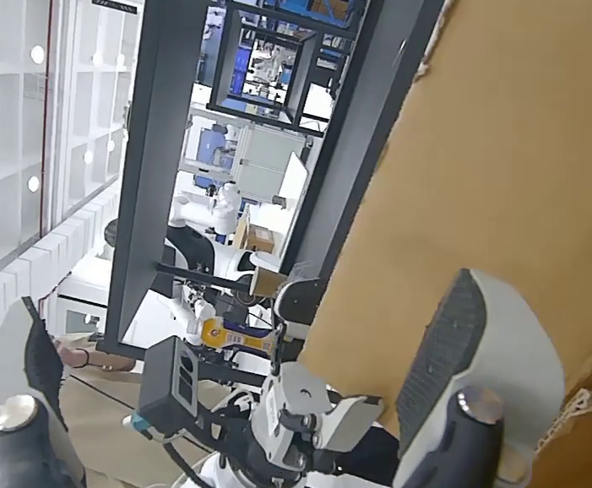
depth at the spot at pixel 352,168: 62cm
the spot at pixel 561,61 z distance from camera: 15cm
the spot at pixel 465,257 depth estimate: 19cm
